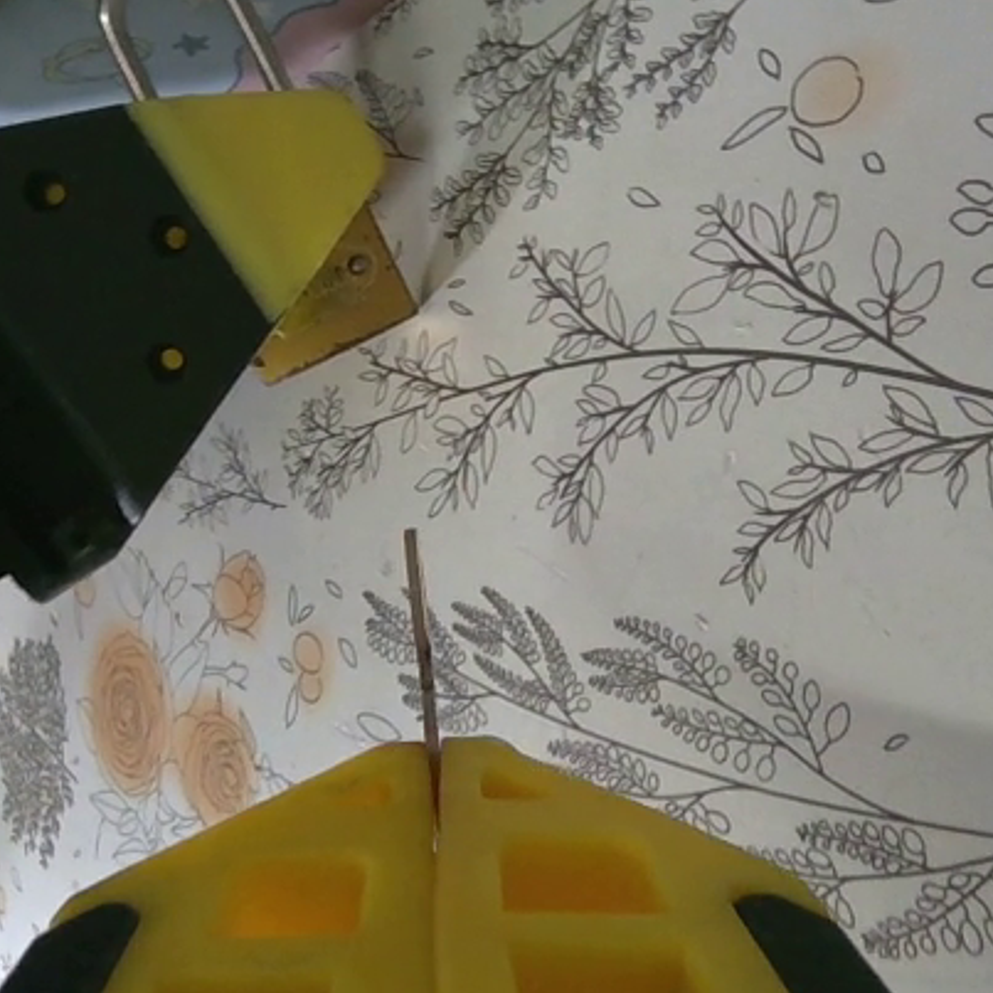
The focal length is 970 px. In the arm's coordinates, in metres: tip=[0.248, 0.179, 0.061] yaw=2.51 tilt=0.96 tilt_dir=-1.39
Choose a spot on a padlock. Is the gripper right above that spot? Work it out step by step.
Padlock: pixel (341, 304)
Going straight down, the gripper lands at: (699, 731)
Offset right in the picture ≈ -0.058 m
Offset up in the picture ≈ 0.069 m
Picture right, in the arm's axes = (cos(yaw), sin(yaw)) = (cos(2.51), sin(2.51)) = (-0.807, 0.590)
Picture up, in the arm's axes = (-sin(yaw), cos(yaw)) = (-0.590, -0.807)
Move = offset right × picture right + offset up × picture up = -0.058 × (-0.807, 0.590) + 0.069 × (-0.590, -0.807) = (0.006, -0.090) m
Target = tip + move = (0.248, 0.179) + (0.006, -0.090) = (0.254, 0.089) m
Distance to move = √(0.006² + (-0.090)²) = 0.090 m
Lined up (within 0.02 m)? 0.090 ≥ 0.02, so no
